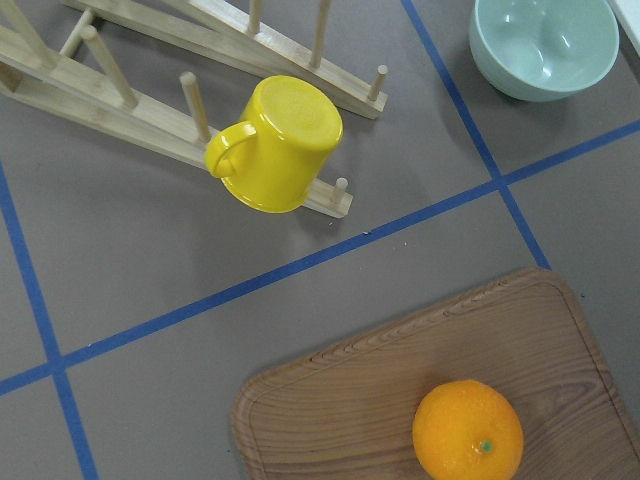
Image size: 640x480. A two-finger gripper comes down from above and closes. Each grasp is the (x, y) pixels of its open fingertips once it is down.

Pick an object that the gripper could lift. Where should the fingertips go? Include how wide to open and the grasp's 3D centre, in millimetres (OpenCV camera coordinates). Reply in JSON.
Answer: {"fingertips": [[233, 107], [327, 183]], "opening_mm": 83, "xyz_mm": [-27, -66, 315]}

